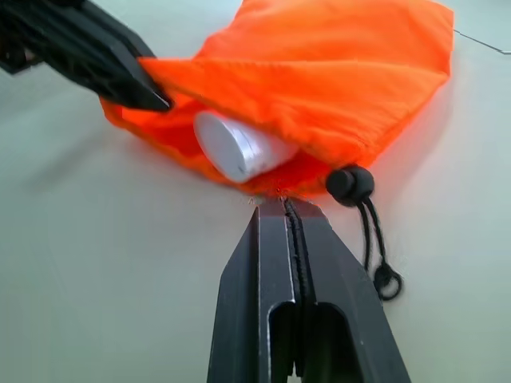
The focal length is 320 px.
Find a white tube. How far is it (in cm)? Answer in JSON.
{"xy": [235, 148], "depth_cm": 13.1}
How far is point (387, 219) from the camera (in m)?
0.137
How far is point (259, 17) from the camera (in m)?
0.199
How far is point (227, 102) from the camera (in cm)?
12.9
